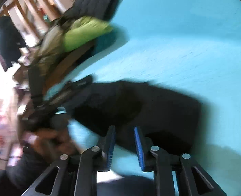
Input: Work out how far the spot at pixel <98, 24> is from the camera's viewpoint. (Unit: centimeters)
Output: Depth: 52.7 cm.
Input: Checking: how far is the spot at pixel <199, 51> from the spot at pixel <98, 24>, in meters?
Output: About 0.567 m.
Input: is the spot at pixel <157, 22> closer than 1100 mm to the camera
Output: Yes
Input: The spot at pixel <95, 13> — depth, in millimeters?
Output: About 548 mm from the camera.
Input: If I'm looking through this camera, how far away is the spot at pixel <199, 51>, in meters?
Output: It's roughly 0.272 m from the lens.
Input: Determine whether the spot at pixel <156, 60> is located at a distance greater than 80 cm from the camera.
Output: No
